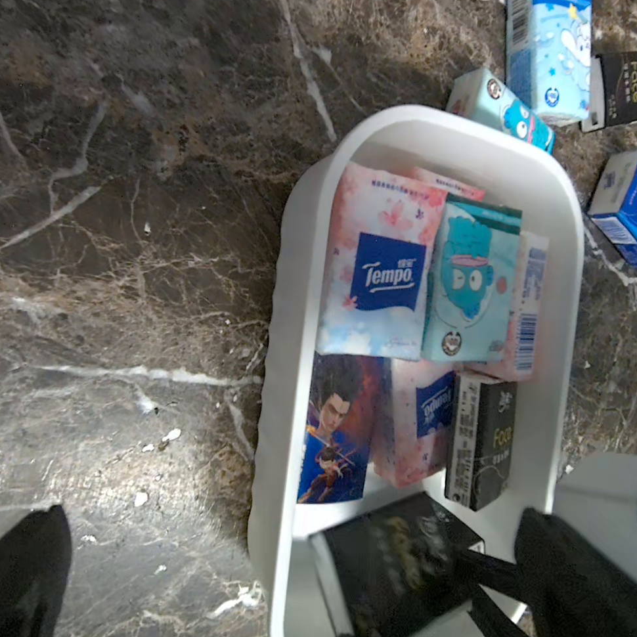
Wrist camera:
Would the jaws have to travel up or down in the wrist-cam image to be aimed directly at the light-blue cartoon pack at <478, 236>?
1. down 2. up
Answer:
2
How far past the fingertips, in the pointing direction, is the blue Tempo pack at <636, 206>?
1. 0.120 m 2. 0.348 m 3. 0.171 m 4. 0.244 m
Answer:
4
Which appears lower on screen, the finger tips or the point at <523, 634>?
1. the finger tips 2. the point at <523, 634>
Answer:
2
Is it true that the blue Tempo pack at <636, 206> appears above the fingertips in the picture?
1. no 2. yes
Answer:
2
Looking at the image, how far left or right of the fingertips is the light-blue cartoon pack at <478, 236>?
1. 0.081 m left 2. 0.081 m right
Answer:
2
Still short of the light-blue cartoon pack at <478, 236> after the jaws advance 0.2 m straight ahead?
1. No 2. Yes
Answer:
1
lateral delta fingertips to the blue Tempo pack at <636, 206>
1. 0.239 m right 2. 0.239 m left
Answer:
1
